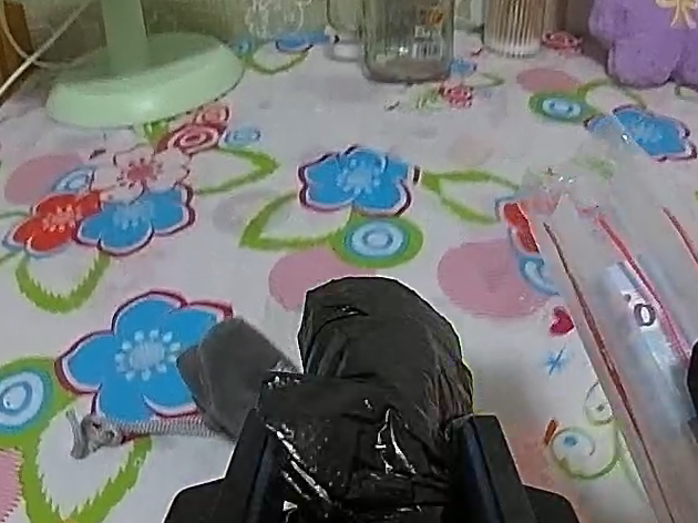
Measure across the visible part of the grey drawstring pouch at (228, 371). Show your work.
True size ~ 3.7 cm
Edge pixels: (198, 409), (261, 331)
Size in the image = sqrt((261 - 198)**2 + (409 - 331)**2) = 100 px
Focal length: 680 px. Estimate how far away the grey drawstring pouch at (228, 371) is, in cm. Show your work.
Depth = focal length * true size / size in the image = 680 * 3.7 / 100 = 25.2 cm
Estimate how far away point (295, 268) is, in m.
0.35
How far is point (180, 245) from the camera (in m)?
0.37
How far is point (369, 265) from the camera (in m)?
0.35
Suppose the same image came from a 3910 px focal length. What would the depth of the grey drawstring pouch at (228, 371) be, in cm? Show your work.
Depth = focal length * true size / size in the image = 3910 * 3.7 / 100 = 144.7 cm
